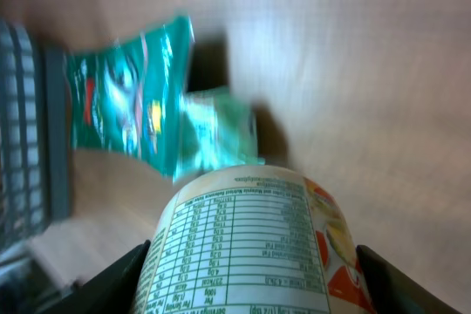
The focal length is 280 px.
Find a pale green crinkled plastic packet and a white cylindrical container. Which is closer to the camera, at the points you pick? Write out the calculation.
Pale green crinkled plastic packet: pixel (217, 120), depth ≈ 21.7 cm
White cylindrical container: pixel (252, 253), depth ≈ 6.5 cm
Depths: 6.5 < 21.7
Closer to the camera: white cylindrical container
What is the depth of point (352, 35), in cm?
19.7
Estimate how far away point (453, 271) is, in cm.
17.4
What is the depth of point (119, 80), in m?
0.334
